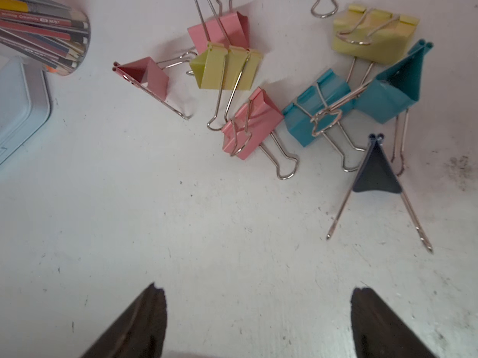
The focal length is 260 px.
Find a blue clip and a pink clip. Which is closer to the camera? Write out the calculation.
Blue clip: at (389, 96), depth ≈ 14.9 cm
Pink clip: at (266, 117), depth ≈ 19.9 cm
Compare the depths: 14.9 < 19.9
Closer to the camera: blue clip
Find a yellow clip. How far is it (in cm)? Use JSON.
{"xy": [373, 34], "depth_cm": 17.6}
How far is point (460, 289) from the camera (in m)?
0.161
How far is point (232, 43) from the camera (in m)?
0.227
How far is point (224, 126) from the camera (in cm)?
23.3
